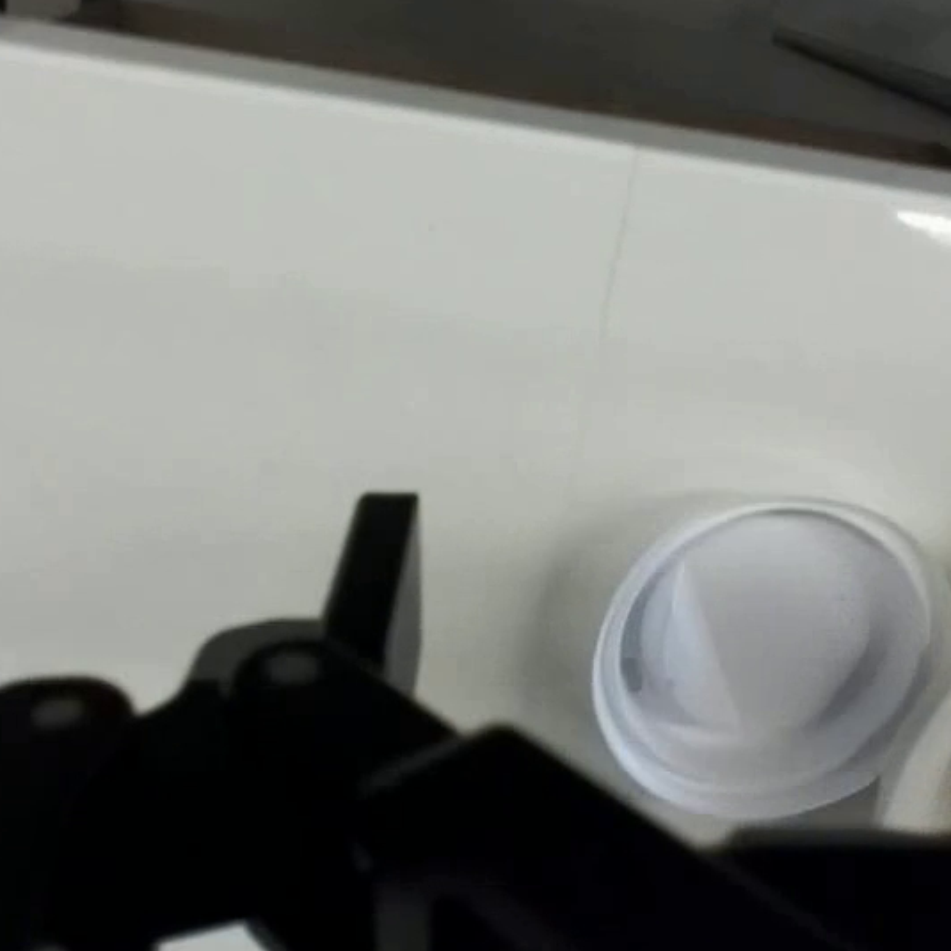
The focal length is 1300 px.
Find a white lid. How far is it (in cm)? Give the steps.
Location: (777, 626)
Opposite edges: (669, 801), (857, 509)
Apparent size = √((857 − 669)² + (801 − 509)²) = 347 px
Actual size ≈ 8.5 cm
Depth = focal length × actual size ÷ apparent size = 1300 × 8.5 ÷ 347 = 31.8 cm
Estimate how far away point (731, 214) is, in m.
0.275
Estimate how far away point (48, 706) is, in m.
0.106
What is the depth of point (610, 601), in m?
0.301
